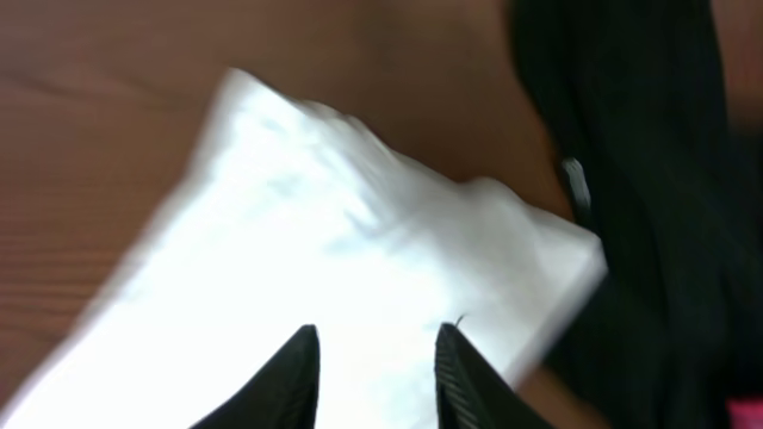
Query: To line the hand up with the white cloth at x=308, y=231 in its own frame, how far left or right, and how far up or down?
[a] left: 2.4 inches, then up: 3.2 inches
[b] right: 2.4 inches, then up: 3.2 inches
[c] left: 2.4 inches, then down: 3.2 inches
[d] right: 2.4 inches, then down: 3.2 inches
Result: [c]
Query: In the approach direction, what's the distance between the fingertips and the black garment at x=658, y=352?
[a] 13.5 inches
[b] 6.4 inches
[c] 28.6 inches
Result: [b]
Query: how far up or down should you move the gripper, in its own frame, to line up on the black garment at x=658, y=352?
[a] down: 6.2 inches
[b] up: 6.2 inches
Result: [a]
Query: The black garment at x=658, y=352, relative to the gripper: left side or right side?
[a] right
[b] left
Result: [a]
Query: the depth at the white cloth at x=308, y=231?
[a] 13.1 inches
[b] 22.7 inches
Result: [a]
